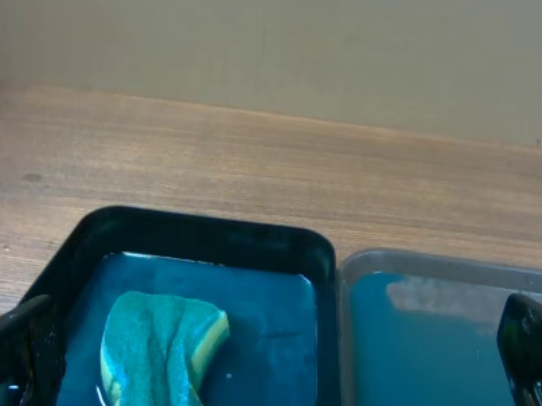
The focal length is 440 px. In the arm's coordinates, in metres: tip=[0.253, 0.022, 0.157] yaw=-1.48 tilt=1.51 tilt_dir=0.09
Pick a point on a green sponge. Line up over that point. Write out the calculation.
Green sponge: at (167, 331)
Spot straight below the gripper: below the image
Gap right in the image ≈ -0.051 m
Gap up in the image ≈ 0.103 m
Image right, in the arm's axes = (cos(yaw), sin(yaw)) = (cos(-1.48), sin(-1.48)) = (0.091, -0.996)
Image up, in the arm's axes = (-sin(yaw), cos(yaw)) = (0.996, 0.091)
Move = gap right · image right + gap up · image up = -0.051 · (0.091, -0.996) + 0.103 · (0.996, 0.091) = (0.098, 0.060) m
Goal = tip + move = (0.253, 0.022) + (0.098, 0.060) = (0.351, 0.082) m
Length of the move = √(0.098² + 0.060²) = 0.115 m
Already lined up (within 0.02 m)? 0.115 ≥ 0.02, so no
